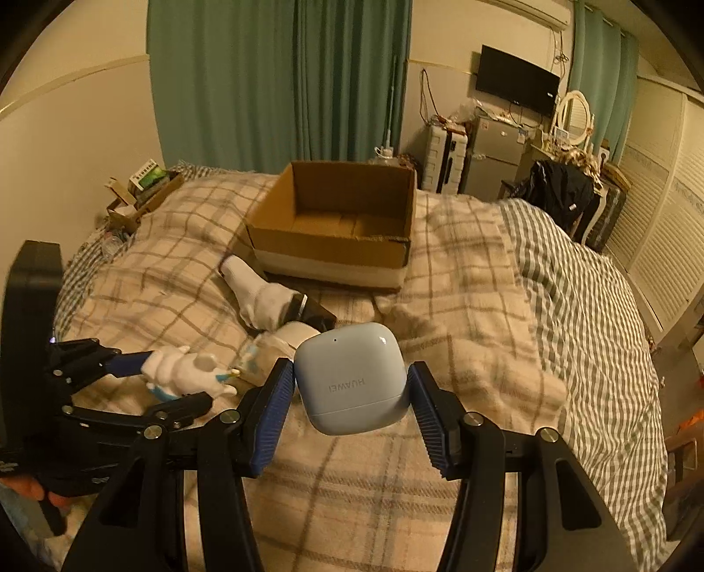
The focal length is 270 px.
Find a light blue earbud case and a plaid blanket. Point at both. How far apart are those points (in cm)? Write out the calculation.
Light blue earbud case: pixel (353, 377), depth ≈ 10.3 cm
Plaid blanket: pixel (461, 309), depth ≈ 30.8 cm
Offset in the image plane ≈ 13.3 cm
Depth offset = 30.8 - 10.3 = 20.5 cm
Total distance = √(offset in the image plane² + depth offset²) = √(13.3² + 20.5²) = 24.4 cm
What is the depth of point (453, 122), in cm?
164.7
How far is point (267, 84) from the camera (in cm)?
138.7
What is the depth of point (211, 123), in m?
1.02
